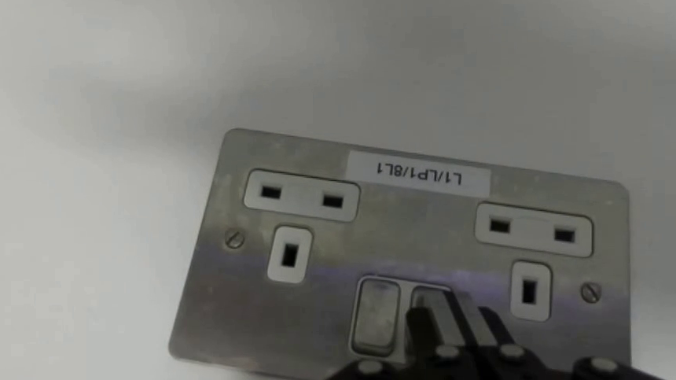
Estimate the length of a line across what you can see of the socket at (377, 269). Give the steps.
Real size ≈ 14.6 cm
Opposite edges: (196, 244), (630, 306)
Size in pixels = √((630 − 196)² + (306 − 244)²) = 438 px
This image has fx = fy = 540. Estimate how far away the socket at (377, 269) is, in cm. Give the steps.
Depth = focal length × real size / size in pixels = 540 × 14.6 / 438 = 18.0 cm
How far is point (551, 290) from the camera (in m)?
0.178
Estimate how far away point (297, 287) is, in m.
0.178
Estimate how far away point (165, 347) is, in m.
0.173
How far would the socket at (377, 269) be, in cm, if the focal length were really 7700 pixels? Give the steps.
Depth = focal length × real size / size in pixels = 7700 × 14.6 / 438 = 256.7 cm
